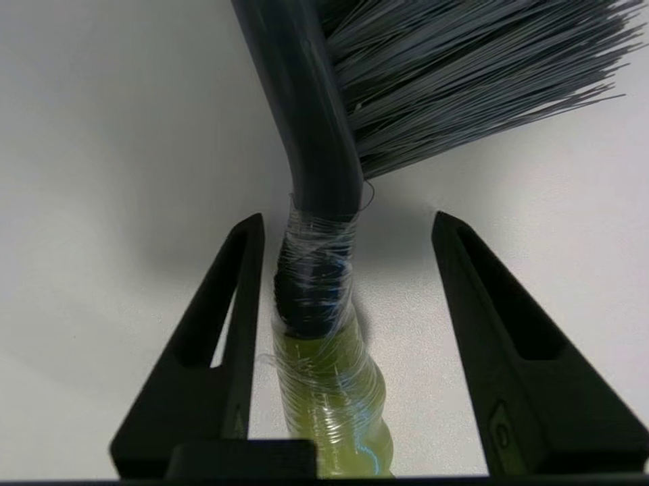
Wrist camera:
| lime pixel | no lime in view |
